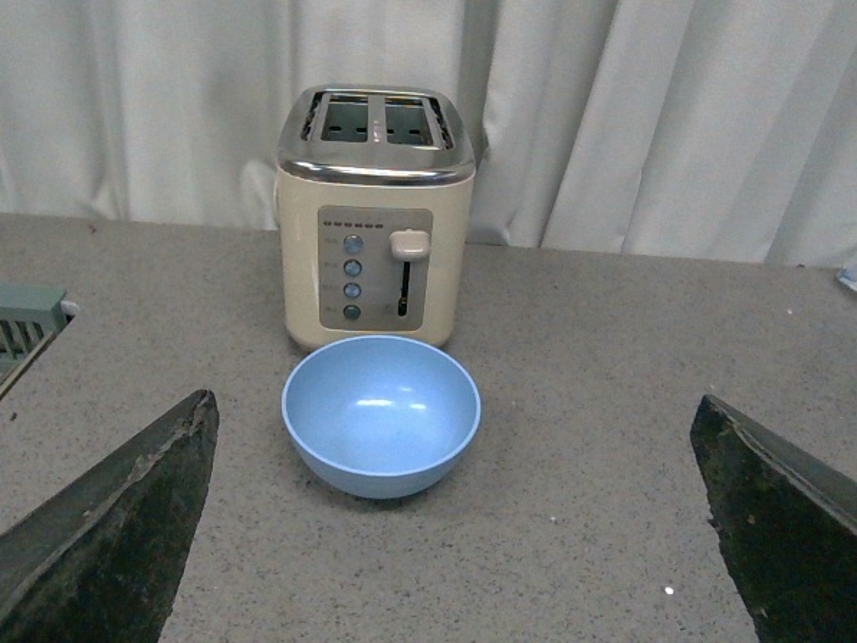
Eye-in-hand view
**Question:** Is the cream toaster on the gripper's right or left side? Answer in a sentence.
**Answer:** The cream toaster lies to the gripper's left.

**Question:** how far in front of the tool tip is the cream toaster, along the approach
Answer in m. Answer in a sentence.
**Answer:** Counting only the direction the gripper points, the cream toaster is ahead of the jaw tips by 0.319 m.

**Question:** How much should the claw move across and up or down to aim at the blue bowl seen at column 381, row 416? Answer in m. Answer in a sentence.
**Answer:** To center the blue bowl on the tool axis, the gripper moves 0.021 m to the left and 0.232 m down.

